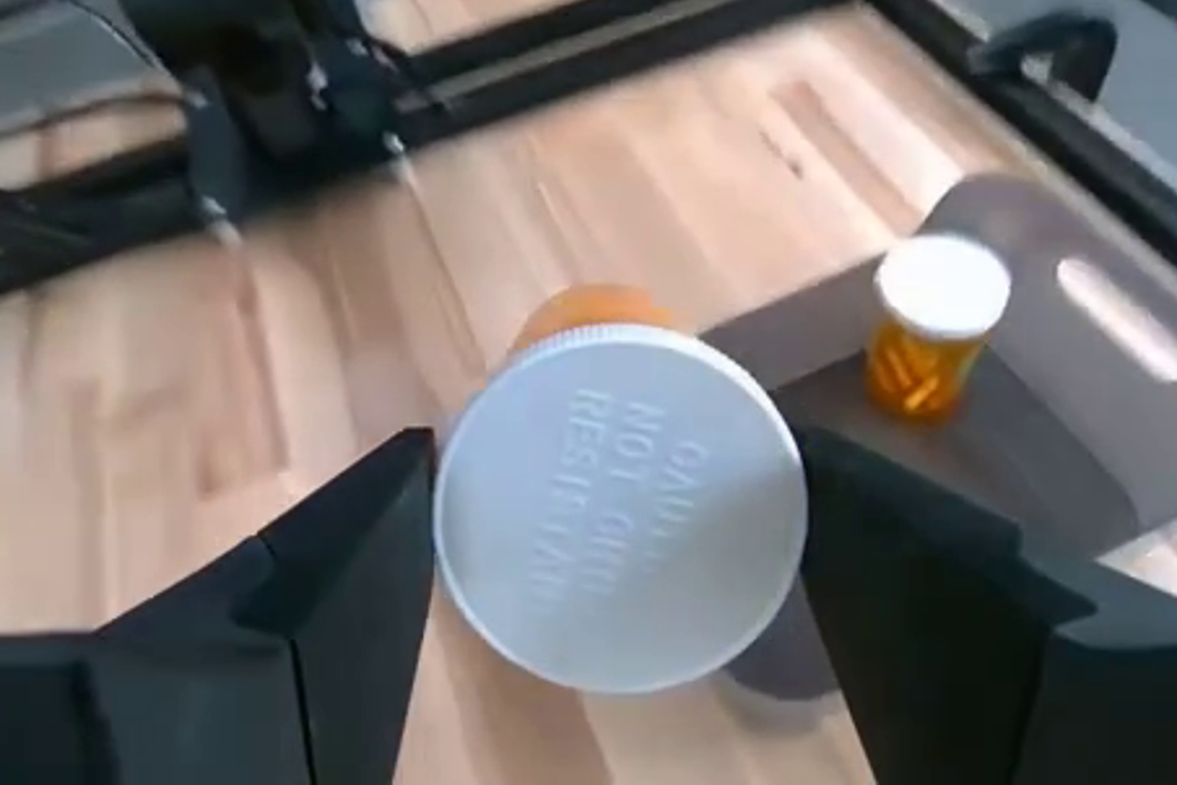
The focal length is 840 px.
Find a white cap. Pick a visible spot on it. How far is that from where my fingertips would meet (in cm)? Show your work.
Where the fingertips would meet: at (627, 459), depth: about 10.9 cm
White cap: at (619, 510), depth: about 9.9 cm
Forward = object depth - fingertip depth = 9.9 - 10.9 = -1.0 cm
Right of the fingertips: about -0.2 cm
Down from the fingertips: about 0.4 cm
Total distance = sqrt(forward^2 + right^2 + down^2) = sqrt((-1.0)^2 + (-0.2)^2 + 0.4^2) = 1.1 cm
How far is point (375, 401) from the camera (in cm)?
40.3
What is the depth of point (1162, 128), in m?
1.601
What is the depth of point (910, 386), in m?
0.341
